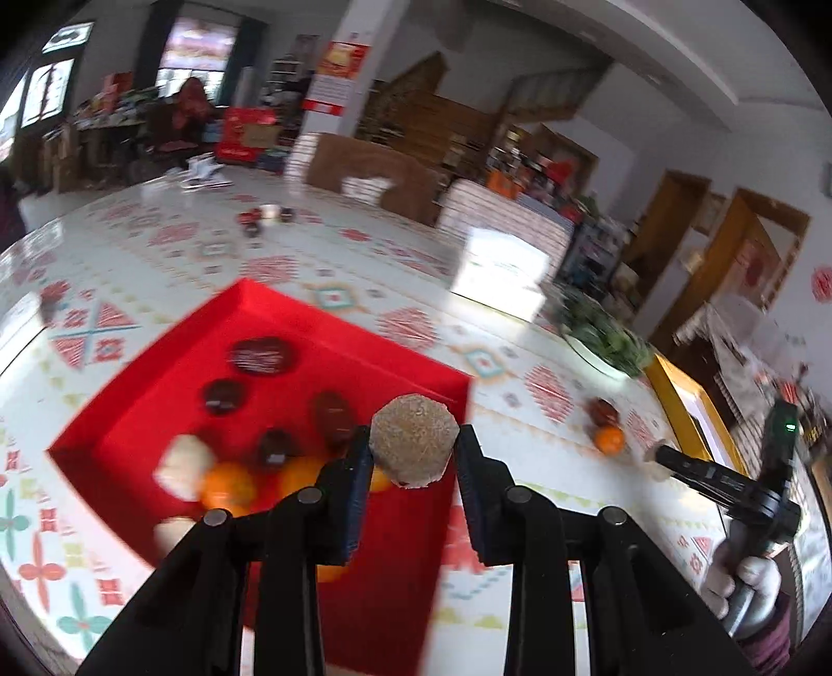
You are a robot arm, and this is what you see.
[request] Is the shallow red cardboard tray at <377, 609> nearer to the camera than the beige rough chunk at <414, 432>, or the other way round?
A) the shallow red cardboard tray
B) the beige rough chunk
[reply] B) the beige rough chunk
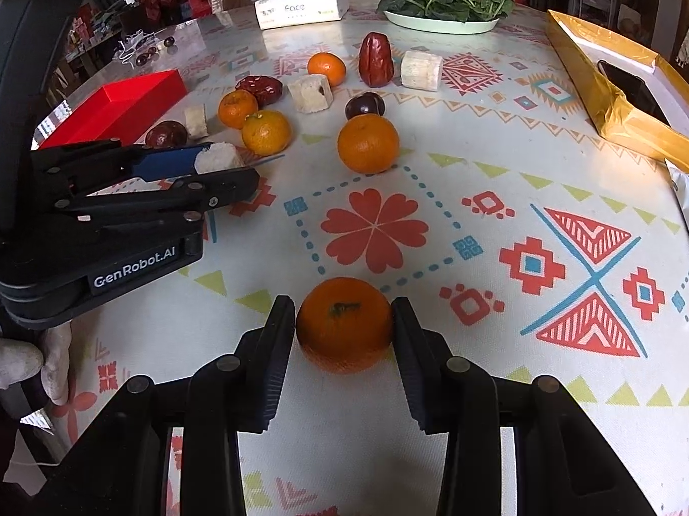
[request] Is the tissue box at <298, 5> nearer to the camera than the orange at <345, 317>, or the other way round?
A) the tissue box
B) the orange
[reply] B) the orange
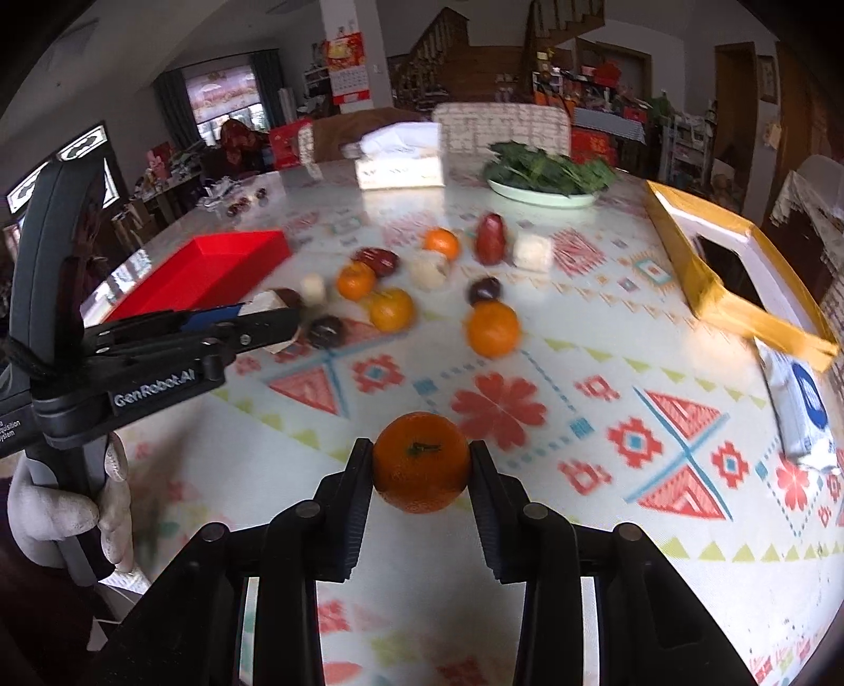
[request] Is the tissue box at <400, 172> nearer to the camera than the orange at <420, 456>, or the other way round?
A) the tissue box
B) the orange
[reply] B) the orange
